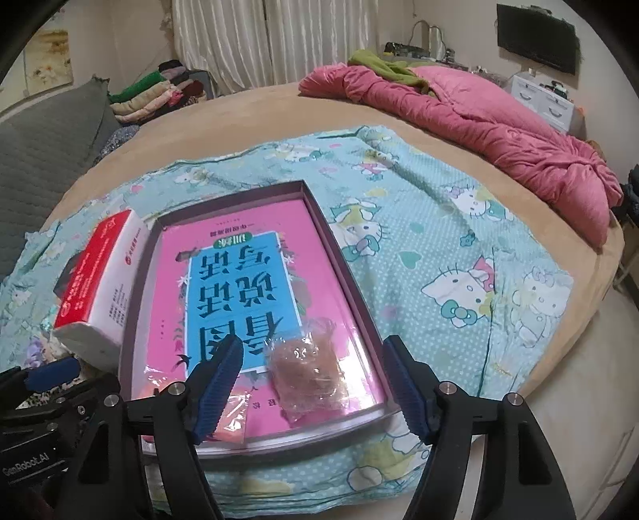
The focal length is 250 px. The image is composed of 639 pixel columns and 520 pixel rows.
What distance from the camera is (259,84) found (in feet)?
6.697

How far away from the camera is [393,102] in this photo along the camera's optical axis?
24.14 inches

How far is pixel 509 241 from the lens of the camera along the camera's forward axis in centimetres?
26.1

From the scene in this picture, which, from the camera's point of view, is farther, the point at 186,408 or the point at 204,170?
the point at 204,170

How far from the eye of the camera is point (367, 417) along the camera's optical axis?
0.535ft

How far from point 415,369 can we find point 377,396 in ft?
0.354

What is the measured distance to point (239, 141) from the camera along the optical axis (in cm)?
55.9

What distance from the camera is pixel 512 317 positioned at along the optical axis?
0.646ft

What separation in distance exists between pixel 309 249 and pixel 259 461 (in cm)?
21.9

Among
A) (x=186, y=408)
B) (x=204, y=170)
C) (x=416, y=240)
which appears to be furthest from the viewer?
(x=204, y=170)

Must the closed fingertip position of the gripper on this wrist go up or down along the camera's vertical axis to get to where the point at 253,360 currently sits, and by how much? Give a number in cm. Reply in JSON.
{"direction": "down", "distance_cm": 3.7}

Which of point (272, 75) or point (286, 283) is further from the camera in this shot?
point (272, 75)

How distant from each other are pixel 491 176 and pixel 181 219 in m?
0.588

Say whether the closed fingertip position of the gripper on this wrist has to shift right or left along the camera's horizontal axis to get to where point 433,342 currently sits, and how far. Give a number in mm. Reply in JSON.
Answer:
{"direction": "right", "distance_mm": 106}

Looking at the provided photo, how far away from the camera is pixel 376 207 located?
1.043 ft

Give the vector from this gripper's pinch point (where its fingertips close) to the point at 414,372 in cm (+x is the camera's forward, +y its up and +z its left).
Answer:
(-4.7, 0.0, -3.6)

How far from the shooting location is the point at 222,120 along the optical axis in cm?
76.1

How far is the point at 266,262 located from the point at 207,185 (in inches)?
10.50

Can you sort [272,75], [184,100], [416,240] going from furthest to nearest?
[272,75] → [184,100] → [416,240]

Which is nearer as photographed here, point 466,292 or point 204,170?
point 466,292

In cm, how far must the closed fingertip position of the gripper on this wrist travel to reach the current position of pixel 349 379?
7.7

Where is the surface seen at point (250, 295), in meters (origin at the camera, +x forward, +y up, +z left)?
(0.241, -0.021, 0.065)

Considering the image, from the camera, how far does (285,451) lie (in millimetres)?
151

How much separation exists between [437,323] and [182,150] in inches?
29.60

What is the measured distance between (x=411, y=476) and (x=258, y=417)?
13.7cm

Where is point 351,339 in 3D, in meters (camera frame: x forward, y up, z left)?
(0.206, -0.056, -0.031)

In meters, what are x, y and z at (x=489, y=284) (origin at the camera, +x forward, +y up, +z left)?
(0.230, -0.012, -0.198)
